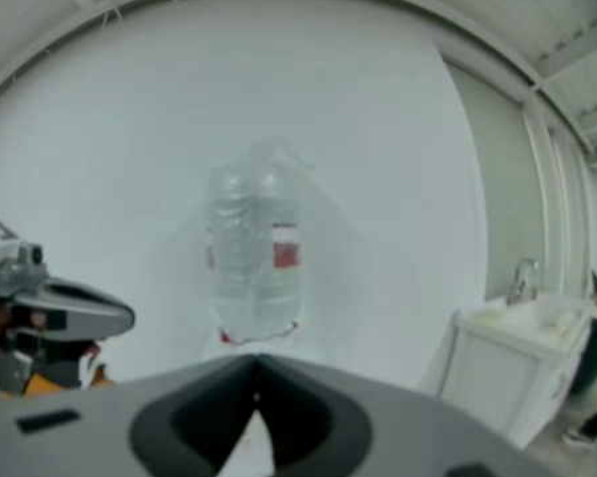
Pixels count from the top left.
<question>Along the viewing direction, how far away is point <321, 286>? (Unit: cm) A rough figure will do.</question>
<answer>69</answer>
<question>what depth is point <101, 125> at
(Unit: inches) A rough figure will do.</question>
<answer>22</answer>
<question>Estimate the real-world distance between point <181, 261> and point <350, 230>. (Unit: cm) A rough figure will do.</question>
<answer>60</answer>
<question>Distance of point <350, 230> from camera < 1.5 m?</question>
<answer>yes</answer>
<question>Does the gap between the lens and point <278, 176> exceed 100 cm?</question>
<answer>no</answer>
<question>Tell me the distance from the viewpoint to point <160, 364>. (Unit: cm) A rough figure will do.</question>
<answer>56</answer>
